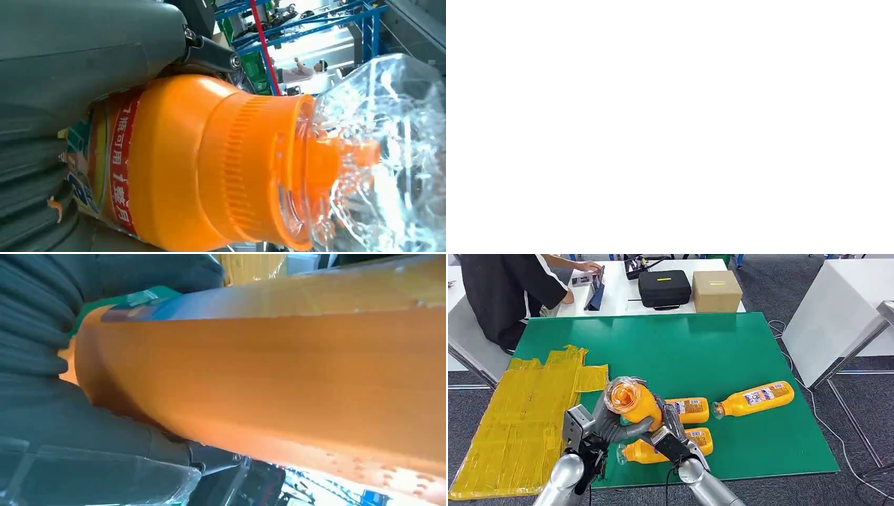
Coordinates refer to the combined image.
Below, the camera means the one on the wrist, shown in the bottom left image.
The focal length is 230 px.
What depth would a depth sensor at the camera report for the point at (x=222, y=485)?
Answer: 75.2 cm
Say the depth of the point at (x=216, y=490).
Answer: 74.3 cm
